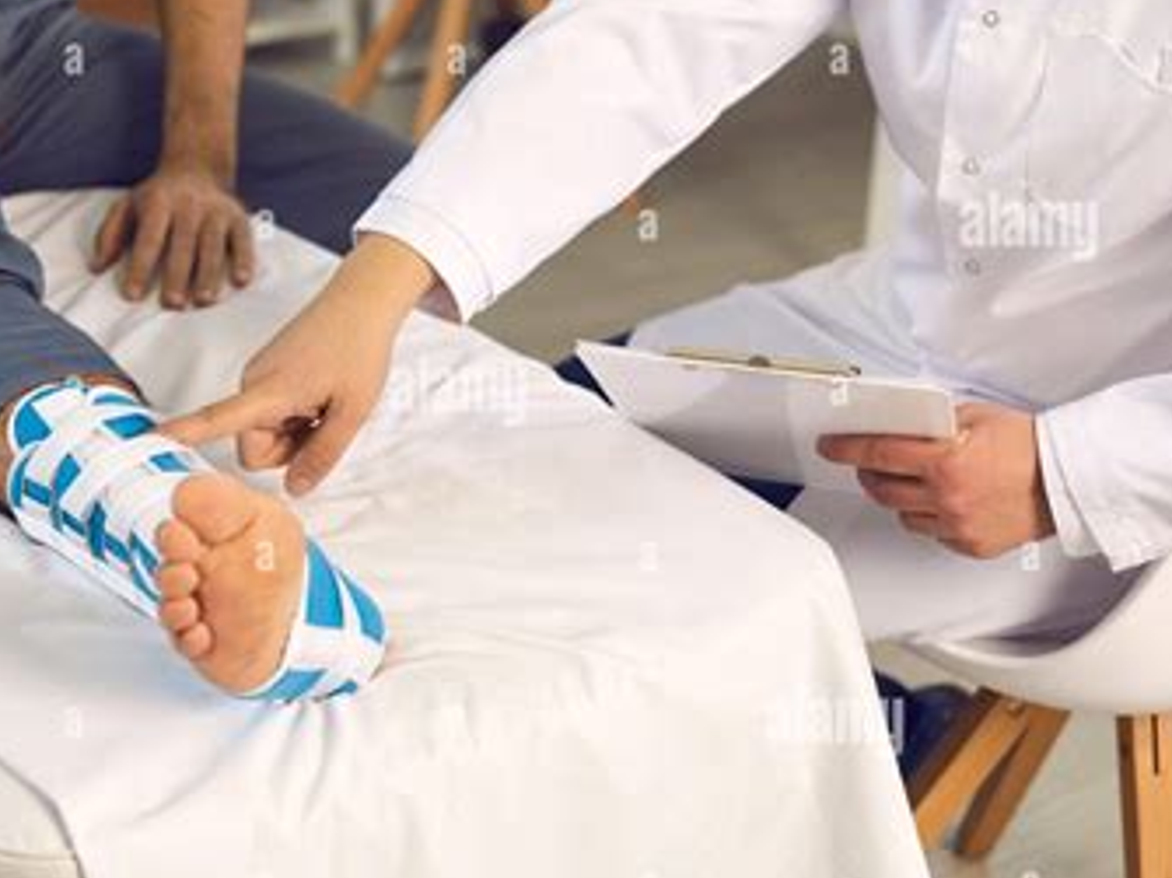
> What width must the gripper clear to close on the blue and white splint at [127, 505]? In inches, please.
Approx. 4.4 inches.
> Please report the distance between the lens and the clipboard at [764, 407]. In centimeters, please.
Approx. 274.7 centimeters.
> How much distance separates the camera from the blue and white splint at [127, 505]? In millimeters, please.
Approx. 2510 millimeters.
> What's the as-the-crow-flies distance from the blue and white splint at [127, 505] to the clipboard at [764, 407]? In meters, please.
Approx. 0.522 meters.
